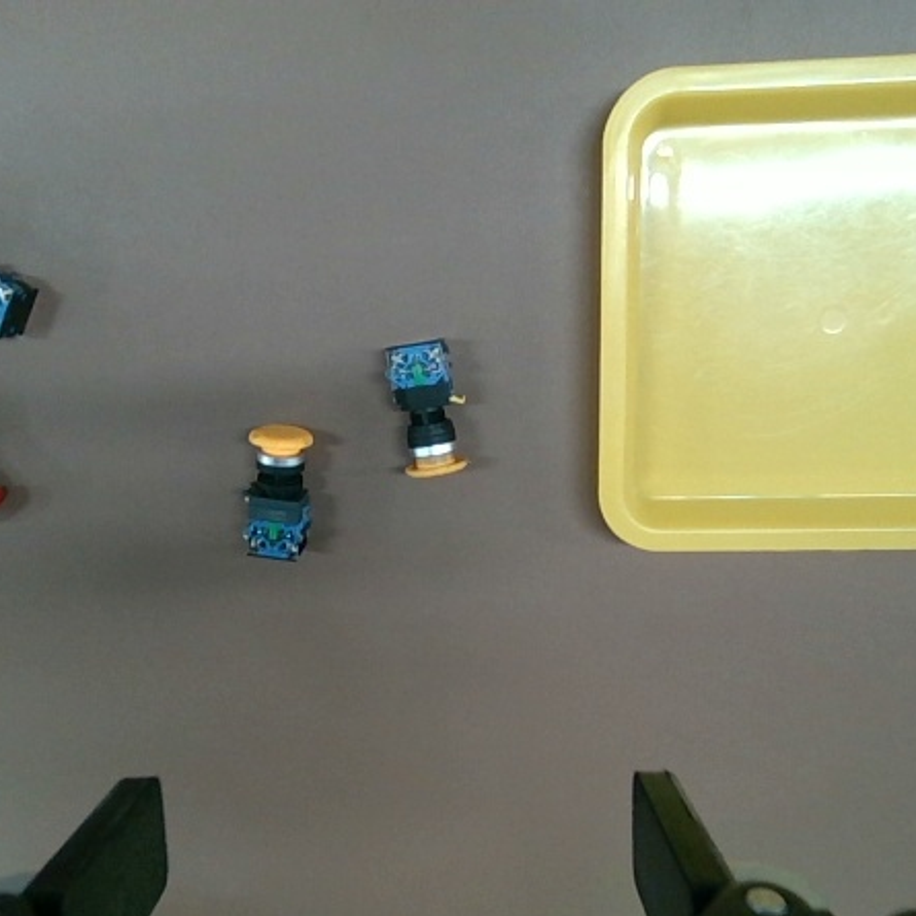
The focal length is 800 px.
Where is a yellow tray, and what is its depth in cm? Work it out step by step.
Location: (855, 245)
Edges: (852, 60), (852, 548)
Size in the image = 548 - 60 = 488 px
True size ≈ 26.2 cm
Distance = focal length * true size / size in the image = 800 * 26.2 / 488 = 43.0 cm
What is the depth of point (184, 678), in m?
0.558
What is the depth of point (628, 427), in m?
0.475
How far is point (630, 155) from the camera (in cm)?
42.8
